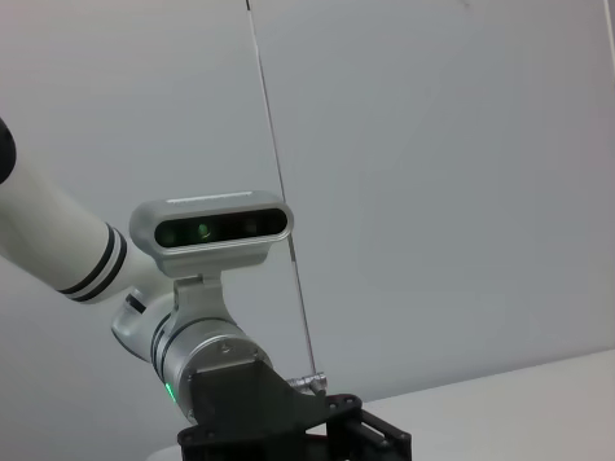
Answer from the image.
What depth would a depth sensor at the camera report for pixel (x=534, y=346)?
Answer:
904 millimetres
Where along the depth axis is pixel (x=597, y=38), counting from the camera?
Answer:
885 millimetres
Pixel (x=377, y=29): less than 1900 millimetres from camera?
Answer:
yes
Could you estimate how far pixel (x=521, y=80) is from the camera?
Answer:
881 millimetres
Pixel (x=385, y=271) — depth?
Answer:
883 millimetres
